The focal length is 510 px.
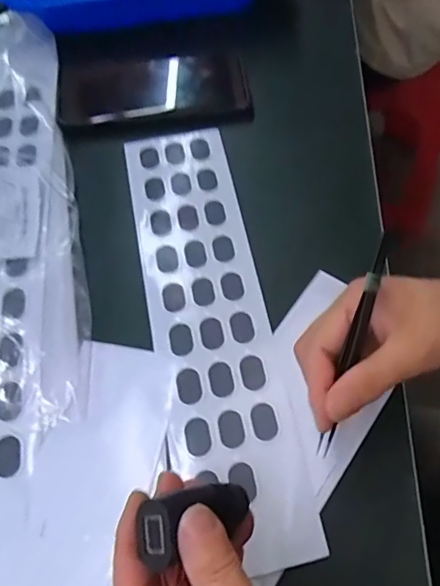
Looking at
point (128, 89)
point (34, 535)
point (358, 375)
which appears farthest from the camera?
point (128, 89)

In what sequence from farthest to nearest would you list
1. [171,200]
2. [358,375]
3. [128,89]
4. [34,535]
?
[128,89] → [171,200] → [34,535] → [358,375]

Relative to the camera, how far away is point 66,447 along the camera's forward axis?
316mm

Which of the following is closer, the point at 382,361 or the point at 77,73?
the point at 382,361

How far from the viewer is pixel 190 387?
0.331m

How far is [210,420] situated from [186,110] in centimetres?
26.5

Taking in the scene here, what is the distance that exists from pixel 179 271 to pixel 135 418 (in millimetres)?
113

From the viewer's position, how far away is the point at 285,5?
531mm

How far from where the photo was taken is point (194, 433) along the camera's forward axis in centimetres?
31.6

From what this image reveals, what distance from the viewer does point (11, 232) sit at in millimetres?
387

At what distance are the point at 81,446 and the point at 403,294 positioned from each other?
215 millimetres

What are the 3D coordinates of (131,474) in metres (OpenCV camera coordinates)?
(-0.053, 0.113, 0.310)

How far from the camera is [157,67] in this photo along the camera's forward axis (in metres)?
0.485

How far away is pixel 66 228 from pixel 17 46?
0.188 meters

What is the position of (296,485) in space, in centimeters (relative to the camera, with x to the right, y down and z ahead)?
(4.7, 11.8, 29.4)

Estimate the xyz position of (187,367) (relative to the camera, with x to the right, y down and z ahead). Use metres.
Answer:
(-0.021, 0.051, 0.339)

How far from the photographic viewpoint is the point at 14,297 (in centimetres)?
36.2

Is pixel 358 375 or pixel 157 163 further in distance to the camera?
pixel 157 163

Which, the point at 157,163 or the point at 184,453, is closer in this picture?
the point at 184,453

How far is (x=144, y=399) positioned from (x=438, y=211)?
47.28 inches

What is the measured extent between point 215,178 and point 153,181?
0.162 ft

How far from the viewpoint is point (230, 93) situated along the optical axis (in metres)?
0.454

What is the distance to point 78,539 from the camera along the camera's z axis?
0.294m
